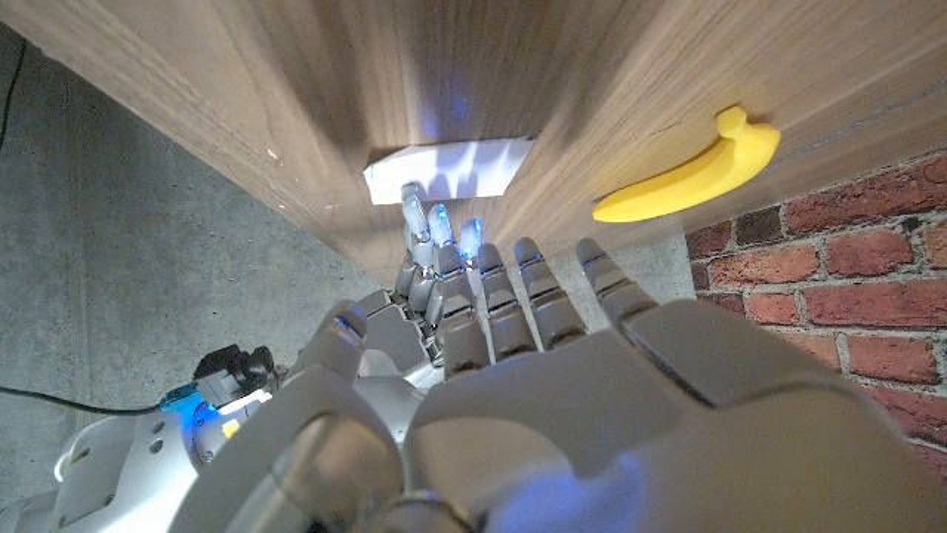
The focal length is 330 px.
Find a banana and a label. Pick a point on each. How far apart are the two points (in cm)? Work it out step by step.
Banana: at (688, 178), depth: about 27.6 cm
Label: at (446, 171), depth: about 23.0 cm
Gap across the image: about 20.1 cm
Depth gap = 27.6 - 23.0 = 4.6 cm
Distance = sqrt(gap across the image^2 + depth gap^2) = sqrt(20.1^2 + 4.6^2) = 20.6 cm
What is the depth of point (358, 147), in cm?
18.4
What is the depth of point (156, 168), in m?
0.867
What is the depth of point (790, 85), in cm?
19.7
